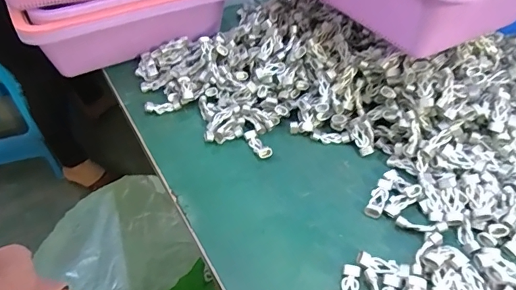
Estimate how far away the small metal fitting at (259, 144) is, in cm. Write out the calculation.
Opposite edges: (245, 132), (268, 157)
Real size ≈ 3.9 cm
Size in the image = sqrt((268 - 245)^2 + (157 - 132)^2) = 34 px
Focal length ≈ 420 px
Depth = focal length * real size / size in the image = 420 * 3.9 / 34 = 48.2 cm
